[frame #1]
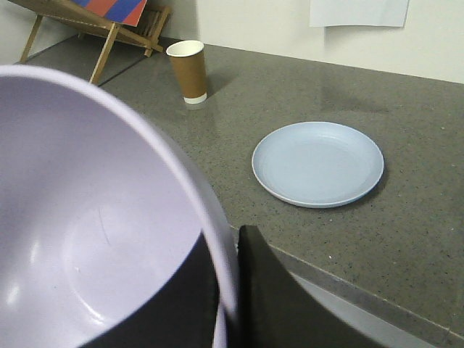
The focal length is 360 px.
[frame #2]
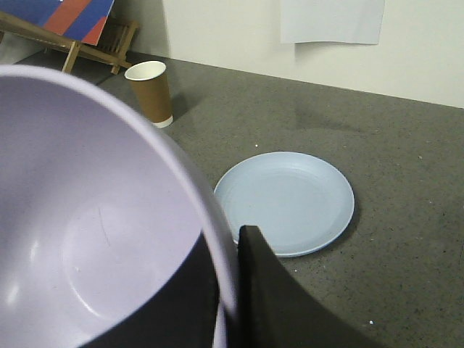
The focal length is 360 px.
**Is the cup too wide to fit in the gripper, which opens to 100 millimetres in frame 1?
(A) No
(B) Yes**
A

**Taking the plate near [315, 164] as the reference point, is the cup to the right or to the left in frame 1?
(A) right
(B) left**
B

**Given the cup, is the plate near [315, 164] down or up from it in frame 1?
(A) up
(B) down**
B

